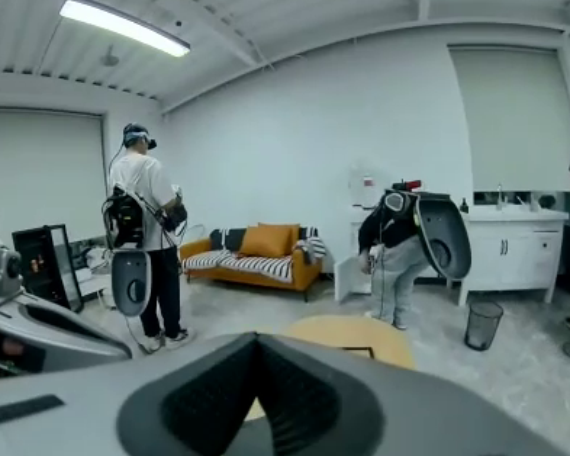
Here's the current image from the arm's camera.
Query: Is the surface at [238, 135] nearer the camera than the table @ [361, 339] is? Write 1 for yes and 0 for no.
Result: 0
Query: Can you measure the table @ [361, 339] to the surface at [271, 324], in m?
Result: 0.953
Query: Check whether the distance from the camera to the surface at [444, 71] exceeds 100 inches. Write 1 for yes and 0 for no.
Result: 0
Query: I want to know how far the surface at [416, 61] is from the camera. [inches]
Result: 61.7
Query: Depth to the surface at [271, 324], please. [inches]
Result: 60.9
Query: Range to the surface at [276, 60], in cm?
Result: 192.2
